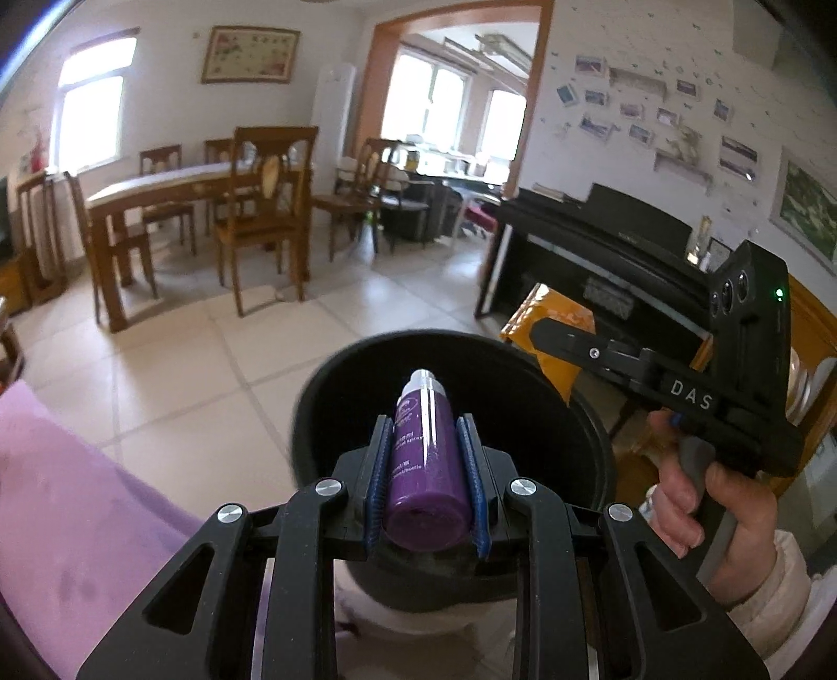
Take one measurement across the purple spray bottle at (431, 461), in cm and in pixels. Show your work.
Real span ≈ 2.3 cm
Edge pixels: (391, 457), (463, 465)
Span in the image = √((463 - 391)² + (465 - 457)²) = 72 px
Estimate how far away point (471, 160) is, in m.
3.473
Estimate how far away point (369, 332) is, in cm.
158.4
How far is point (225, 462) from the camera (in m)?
0.854
